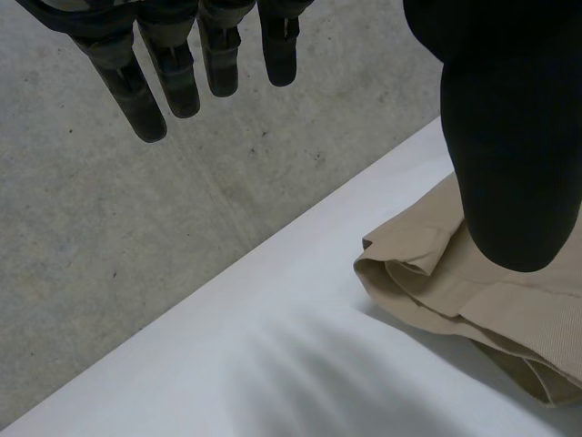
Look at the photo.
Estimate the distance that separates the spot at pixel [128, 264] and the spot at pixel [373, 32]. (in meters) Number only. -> 0.662
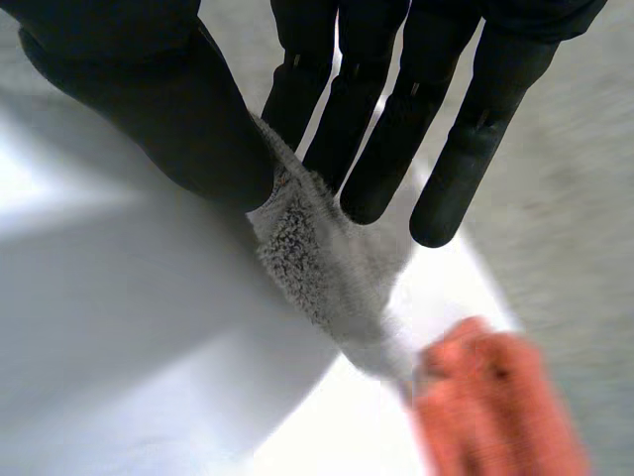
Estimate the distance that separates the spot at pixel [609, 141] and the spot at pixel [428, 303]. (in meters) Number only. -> 0.361
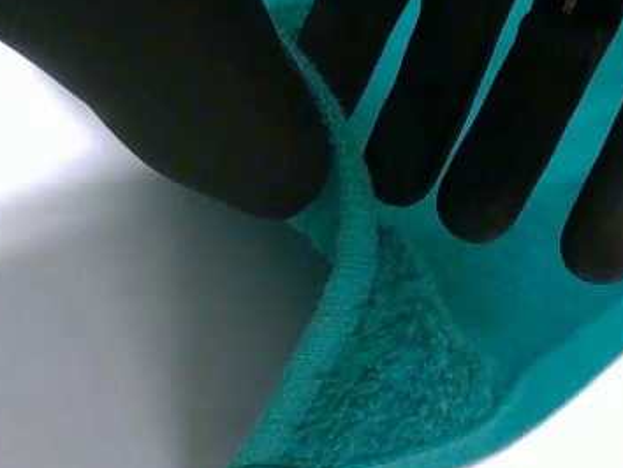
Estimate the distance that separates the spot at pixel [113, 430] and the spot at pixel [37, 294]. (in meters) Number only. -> 0.032
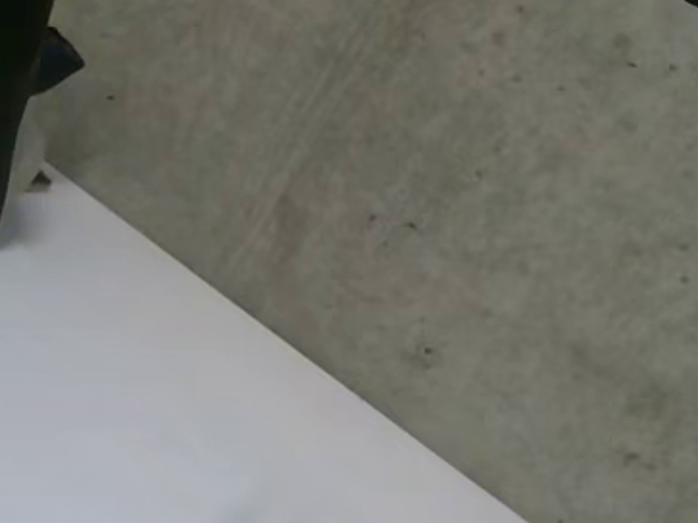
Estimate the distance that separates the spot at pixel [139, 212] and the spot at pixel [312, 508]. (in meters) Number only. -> 0.401
